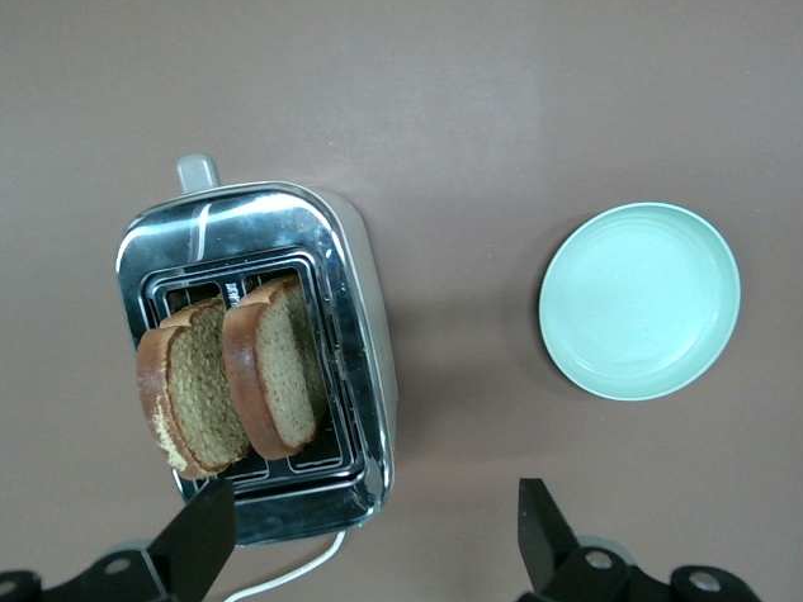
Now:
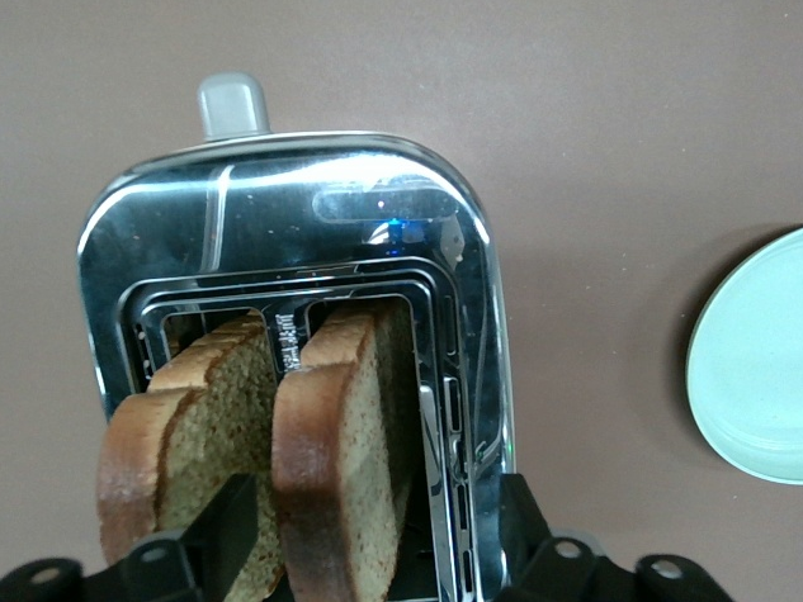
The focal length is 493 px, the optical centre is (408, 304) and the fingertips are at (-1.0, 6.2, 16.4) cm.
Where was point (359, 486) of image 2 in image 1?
[274, 368]
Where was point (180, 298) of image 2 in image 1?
[174, 280]
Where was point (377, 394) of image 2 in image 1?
[289, 328]
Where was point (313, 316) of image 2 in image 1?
[248, 284]
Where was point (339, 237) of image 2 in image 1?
[255, 238]
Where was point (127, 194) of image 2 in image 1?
[141, 226]
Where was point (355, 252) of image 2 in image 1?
[265, 246]
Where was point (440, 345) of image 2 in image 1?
[320, 294]
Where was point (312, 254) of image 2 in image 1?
[242, 248]
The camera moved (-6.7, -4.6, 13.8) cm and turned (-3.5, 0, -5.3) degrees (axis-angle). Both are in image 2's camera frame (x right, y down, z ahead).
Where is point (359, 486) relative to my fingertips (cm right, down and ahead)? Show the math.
Match in image 1: (274, 368)
Lens distortion: small
With the camera's turn undone = (274, 368) rotated by (3.5, 0, 5.3) degrees = (271, 325)
Shift in y = 325 − 486 = -161 px
Pixels from centre = 325 − 304 = 21 px
Depth = (focal length × move down − pixels from centre × move ahead) ÷ shift = (493 × (-4.6) − 21 × 13.8) ÷ (-161) = (-2267.8 − 289.8) ÷ (-161) = -2557.6 ÷ (-161) = 15.9 cm
Right of the camera = (x − centre x) × depth ÷ focal length = (359 − 408) × 15.9 ÷ 493 = -1.6 cm
Down from the camera = (y − centre y) × depth ÷ focal length = (486 − 304) × 15.9 ÷ 493 = 5.9 cm
Offset = (right, down, depth) − fingertips = (-1.6, 5.9, 15.9) − (-1.0, 6.2, 16.4) = (-0.6, -0.3, -0.5) cm
Between the fingers? yes
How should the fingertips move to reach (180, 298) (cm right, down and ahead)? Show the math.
Match in image 1: (174, 280)
Lens distortion: small
With the camera's turn undone = (174, 280) rotated by (3.5, 0, 5.3) degrees = (177, 228)
Shift in y = 228 − 298 = -70 px
Pixels from centre = 228 − 304 = -76 px
Depth = (focal length × move down − pixels from centre × move ahead) ÷ shift = (493 × (-4.6) − (-76) × 13.8) ÷ (-70) = (-2267.8 − (-1048.8)) ÷ (-70) = -1219 ÷ (-70) = 17.4 cm
Right of the camera = (x − centre x) × depth ÷ focal length = (180 − 408) × 17.4 ÷ 493 = -8.0 cm
Down from the camera = (y − centre y) × depth ÷ focal length = (298 − 304) × 17.4 ÷ 493 = -0.2 cm
Offset = (right, down, depth) − fingertips = (-8.0, -0.2, 17.4) − (-1.0, 6.2, 16.4) = (-7.0, -6.4, 1.0) cm
Between the fingers? no
